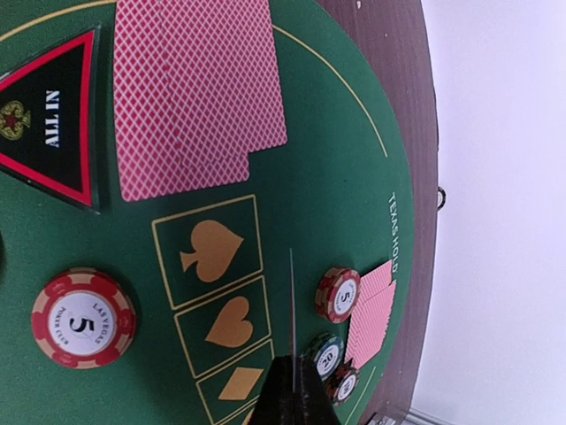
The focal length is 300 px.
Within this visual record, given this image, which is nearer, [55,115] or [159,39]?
[55,115]

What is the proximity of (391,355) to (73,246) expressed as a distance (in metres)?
0.377

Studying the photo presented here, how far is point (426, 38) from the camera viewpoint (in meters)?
0.311

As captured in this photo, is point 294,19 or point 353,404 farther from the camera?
point 353,404

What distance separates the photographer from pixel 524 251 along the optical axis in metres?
0.338

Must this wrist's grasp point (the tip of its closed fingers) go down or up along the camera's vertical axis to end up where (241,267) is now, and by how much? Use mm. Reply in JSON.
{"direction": "up", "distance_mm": 25}

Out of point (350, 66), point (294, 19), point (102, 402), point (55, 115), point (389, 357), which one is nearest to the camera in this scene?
point (55, 115)

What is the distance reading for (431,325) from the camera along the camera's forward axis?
1.601ft

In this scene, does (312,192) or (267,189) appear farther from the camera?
(312,192)

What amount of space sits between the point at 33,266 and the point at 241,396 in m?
0.141

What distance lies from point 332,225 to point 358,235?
0.038m

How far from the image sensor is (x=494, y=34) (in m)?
0.276

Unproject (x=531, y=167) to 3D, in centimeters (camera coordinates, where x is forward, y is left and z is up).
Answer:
(30.4, -32.3, 5.6)

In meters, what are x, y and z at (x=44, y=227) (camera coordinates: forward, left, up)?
(0.082, 0.086, -0.006)

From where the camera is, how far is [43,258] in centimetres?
8.3

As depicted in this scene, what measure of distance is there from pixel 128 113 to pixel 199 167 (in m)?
0.039

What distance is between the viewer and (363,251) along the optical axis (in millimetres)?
237

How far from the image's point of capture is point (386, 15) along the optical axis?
232mm

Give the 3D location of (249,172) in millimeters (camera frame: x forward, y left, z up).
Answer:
(146, 18, 19)

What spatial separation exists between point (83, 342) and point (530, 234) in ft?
1.586

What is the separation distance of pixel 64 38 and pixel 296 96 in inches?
4.80

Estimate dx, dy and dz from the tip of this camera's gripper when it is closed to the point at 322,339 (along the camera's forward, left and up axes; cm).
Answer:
(11.2, -2.4, -3.9)

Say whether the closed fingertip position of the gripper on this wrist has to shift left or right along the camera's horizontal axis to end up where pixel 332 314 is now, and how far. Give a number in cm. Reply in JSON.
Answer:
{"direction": "right", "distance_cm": 3.0}

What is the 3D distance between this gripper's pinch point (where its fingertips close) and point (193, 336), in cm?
6.4

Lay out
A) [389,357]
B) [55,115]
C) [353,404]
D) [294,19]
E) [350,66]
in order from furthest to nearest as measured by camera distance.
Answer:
[389,357] → [353,404] → [350,66] → [294,19] → [55,115]

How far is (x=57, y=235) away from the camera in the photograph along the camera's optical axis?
0.283 feet

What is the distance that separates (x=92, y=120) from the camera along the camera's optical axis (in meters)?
0.085
